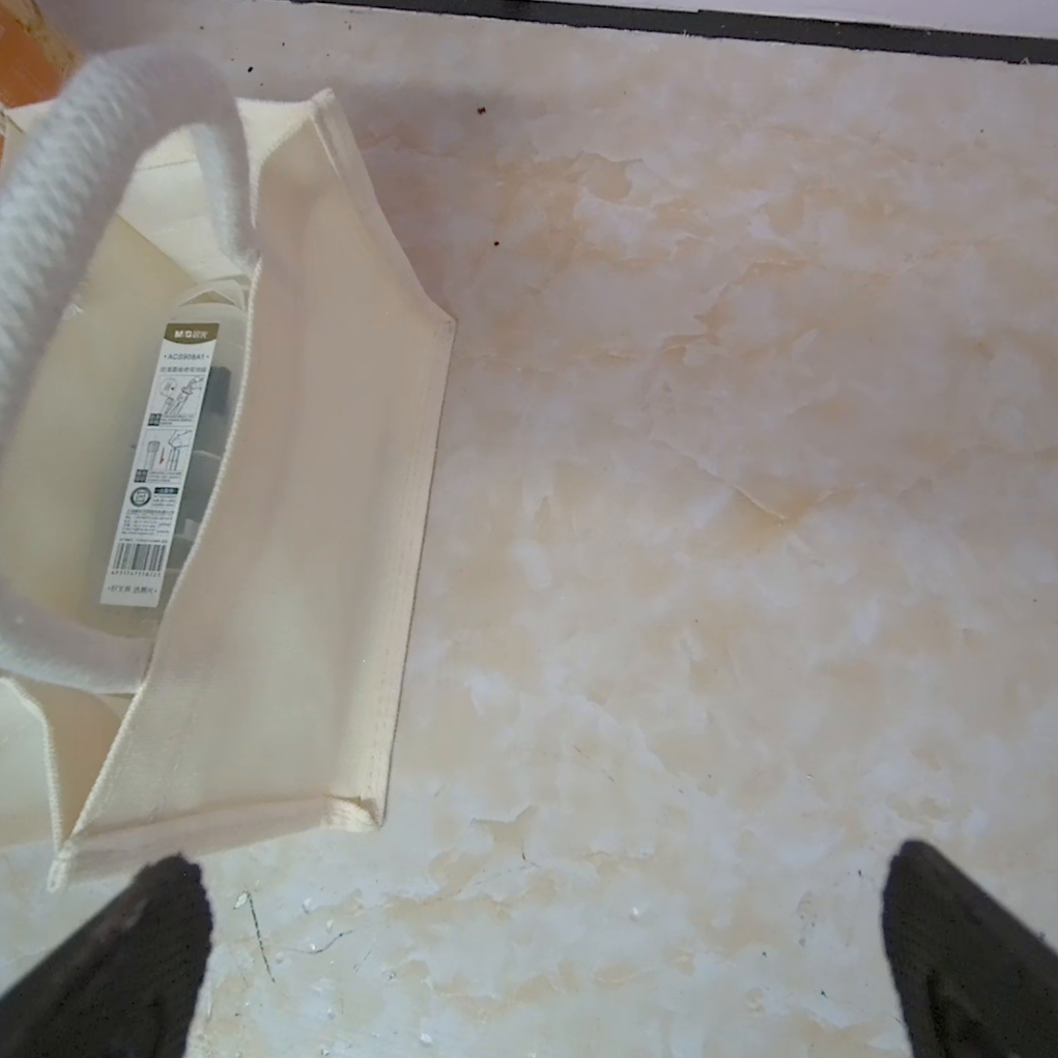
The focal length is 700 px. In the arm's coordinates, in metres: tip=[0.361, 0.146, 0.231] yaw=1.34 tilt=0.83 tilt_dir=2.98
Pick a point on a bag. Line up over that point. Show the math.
Bag: pixel (13, 724)
Where the gripper would land: (591, 825)
Error right in the image ≈ -0.167 m
Error up in the image ≈ 0.029 m
Image right, in the arm's axes = (cos(yaw), sin(yaw)) = (cos(1.34), sin(1.34)) = (0.229, 0.973)
Image up, in the arm's axes = (-sin(yaw), cos(yaw)) = (-0.973, 0.229)
Move = error right * image right + error up * image up = -0.167 * (0.229, 0.973) + 0.029 * (-0.973, 0.229) = (-0.066, -0.156) m
New position = tip + move = (0.361, 0.146) + (-0.066, -0.156) = (0.295, -0.010) m
Length of the move = sqrt((-0.066)^2 + (-0.156)^2) = 0.169 m
Lined up to begin with (within 0.02 m)? 0.169 >= 0.02, so no
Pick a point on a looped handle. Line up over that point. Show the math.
Looped handle: pixel (145, 90)
Where the gripper would land: (591, 825)
Error right in the image ≈ -0.061 m
Error up in the image ≈ 0.105 m
Image right, in the arm's axes = (cos(yaw), sin(yaw)) = (cos(1.34), sin(1.34)) = (0.229, 0.973)
Image up, in the arm's axes = (-sin(yaw), cos(yaw)) = (-0.973, 0.229)
Move = error right * image right + error up * image up = -0.061 * (0.229, 0.973) + 0.105 * (-0.973, 0.229) = (-0.116, -0.035) m
New position = tip + move = (0.361, 0.146) + (-0.116, -0.035) = (0.245, 0.111) m
Length of the move = sqrt((-0.116)^2 + (-0.035)^2) = 0.121 m
Lined up to begin with (within 0.02 m)? 0.121 >= 0.02, so no
